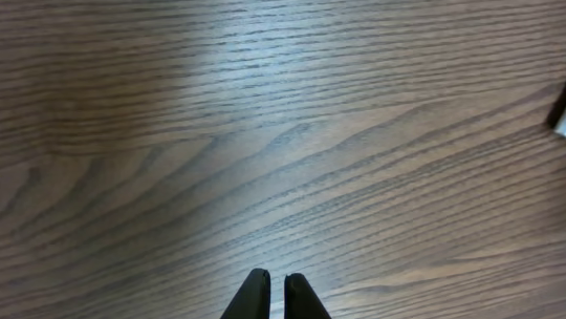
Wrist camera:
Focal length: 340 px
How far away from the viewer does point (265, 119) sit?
196 mm
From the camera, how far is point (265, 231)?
215 mm
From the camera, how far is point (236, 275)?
218 mm
